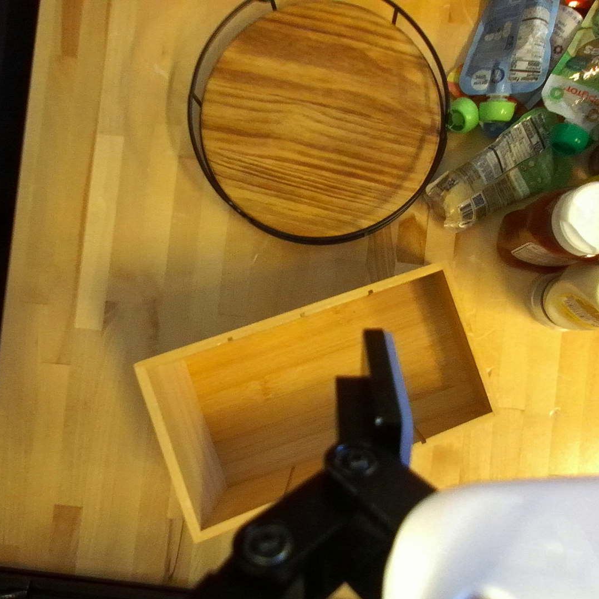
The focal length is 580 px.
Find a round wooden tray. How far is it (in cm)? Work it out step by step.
Location: (322, 99)
Endpoints: (225, 48), (415, 194)
Apparent span = sqrt((415 - 225)**2 + (194 - 48)**2) = 240 px
True span ~ 22.9 cm
Distance from the camera = focal length * true span / apparent span = 580 * 22.9 / 240 = 55.3 cm
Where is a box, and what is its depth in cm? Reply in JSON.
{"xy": [241, 387], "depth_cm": 56.2}
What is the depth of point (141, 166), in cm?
58.0
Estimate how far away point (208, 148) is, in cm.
55.5
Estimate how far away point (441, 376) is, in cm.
56.1
